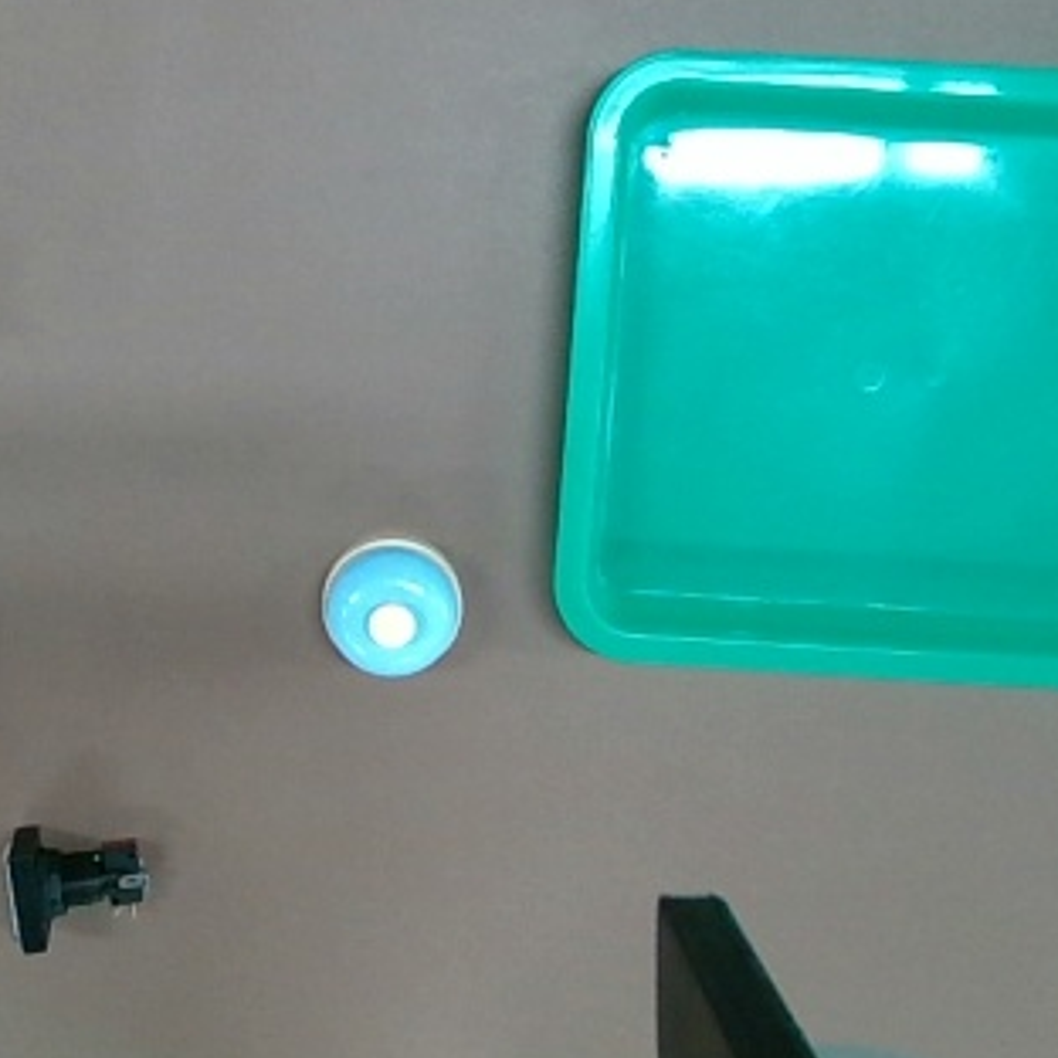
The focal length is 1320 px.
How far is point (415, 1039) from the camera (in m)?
0.647
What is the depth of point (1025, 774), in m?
0.611
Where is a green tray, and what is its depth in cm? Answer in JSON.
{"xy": [964, 371], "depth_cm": 58.4}
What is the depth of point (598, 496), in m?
0.580
